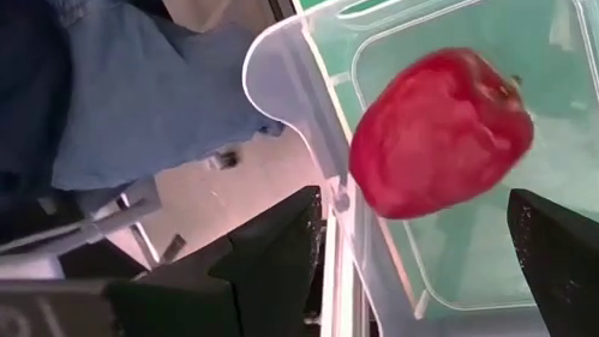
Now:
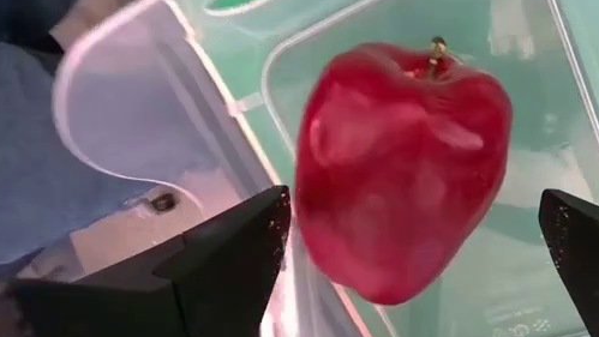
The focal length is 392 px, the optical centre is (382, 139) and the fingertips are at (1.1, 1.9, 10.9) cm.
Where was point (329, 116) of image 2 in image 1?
[401, 103]
